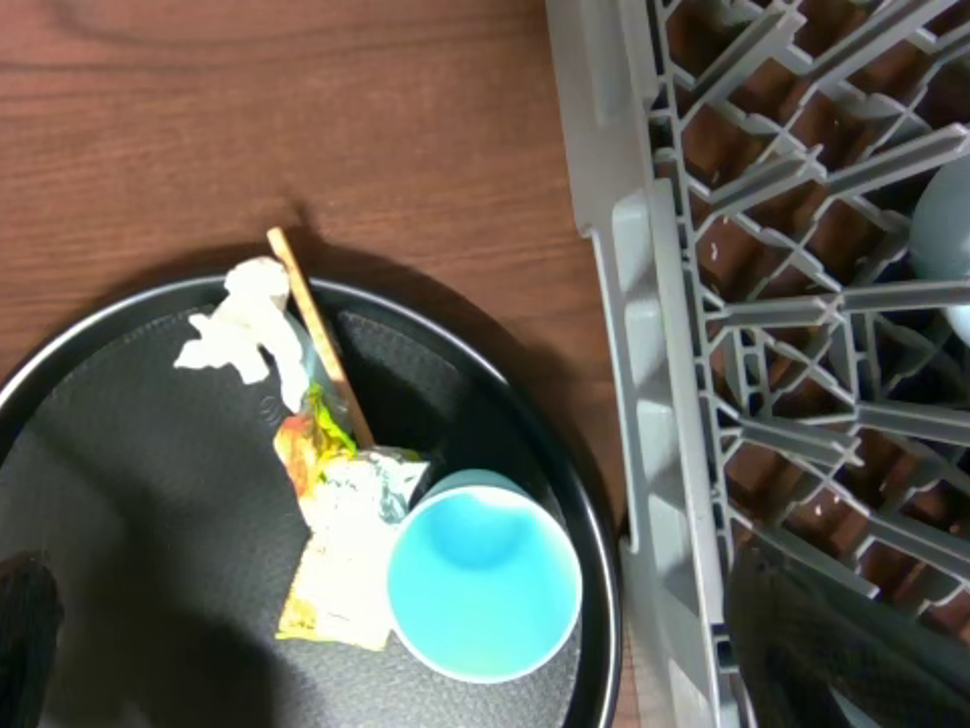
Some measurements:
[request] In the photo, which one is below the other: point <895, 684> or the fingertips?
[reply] Point <895, 684>
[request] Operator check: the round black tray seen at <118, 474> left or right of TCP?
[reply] Left
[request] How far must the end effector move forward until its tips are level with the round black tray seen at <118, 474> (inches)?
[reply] ~8.8 in
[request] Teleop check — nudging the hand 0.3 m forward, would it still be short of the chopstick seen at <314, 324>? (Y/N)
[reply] N
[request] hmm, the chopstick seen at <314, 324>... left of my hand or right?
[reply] Left
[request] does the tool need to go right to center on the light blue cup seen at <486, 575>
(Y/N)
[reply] Y
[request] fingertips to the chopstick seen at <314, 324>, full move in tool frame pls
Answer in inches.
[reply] Left by 1.5 in; down by 1.7 in; forward by 8.7 in
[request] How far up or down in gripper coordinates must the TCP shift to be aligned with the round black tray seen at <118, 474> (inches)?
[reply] Down by 5.2 in
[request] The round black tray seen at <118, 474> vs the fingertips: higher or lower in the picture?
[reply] Higher
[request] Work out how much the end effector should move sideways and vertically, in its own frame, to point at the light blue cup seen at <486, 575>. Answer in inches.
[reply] Right by 1.7 in; down by 6.1 in
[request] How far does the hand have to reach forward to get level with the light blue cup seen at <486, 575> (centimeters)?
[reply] ~17.5 cm
